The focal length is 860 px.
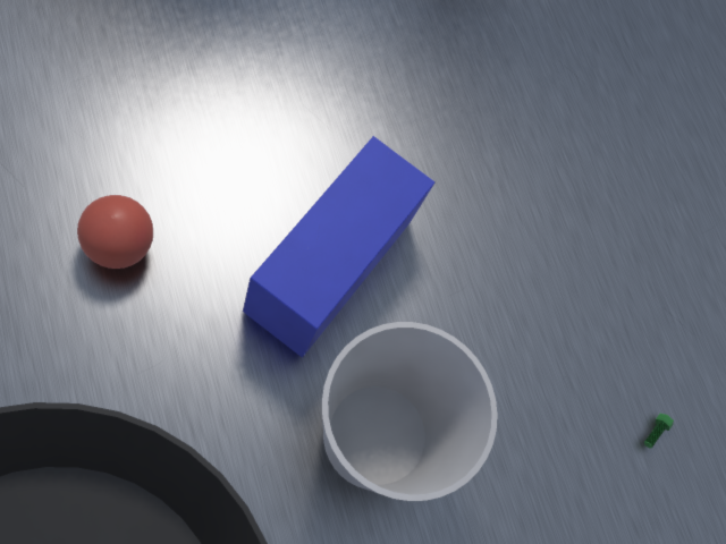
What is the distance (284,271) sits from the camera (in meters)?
0.47

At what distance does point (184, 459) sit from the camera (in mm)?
443

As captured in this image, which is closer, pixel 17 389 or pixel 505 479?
pixel 17 389

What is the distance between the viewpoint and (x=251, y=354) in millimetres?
509

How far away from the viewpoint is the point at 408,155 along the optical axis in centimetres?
57.6

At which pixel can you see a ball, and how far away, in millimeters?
(115, 231), 475 millimeters

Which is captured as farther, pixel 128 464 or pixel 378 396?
pixel 378 396

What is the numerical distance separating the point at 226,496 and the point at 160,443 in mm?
44

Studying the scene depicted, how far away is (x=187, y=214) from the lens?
0.53 m

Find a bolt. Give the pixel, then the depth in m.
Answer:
[658, 430], 0.536 m

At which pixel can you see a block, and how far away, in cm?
(335, 246), 47.6 cm

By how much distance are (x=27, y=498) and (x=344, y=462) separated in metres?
0.18

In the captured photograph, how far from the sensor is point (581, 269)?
0.57 m

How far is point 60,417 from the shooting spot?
1.436 ft

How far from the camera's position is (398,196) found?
494 mm

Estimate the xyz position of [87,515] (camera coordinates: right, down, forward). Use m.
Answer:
(-0.147, 0.130, 0.457)

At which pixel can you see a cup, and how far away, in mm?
[407, 411], 511 mm

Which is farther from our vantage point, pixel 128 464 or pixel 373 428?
pixel 373 428

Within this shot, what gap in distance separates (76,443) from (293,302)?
136 mm

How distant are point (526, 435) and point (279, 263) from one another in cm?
18.9

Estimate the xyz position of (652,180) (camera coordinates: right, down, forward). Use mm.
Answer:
(205, -65, 608)
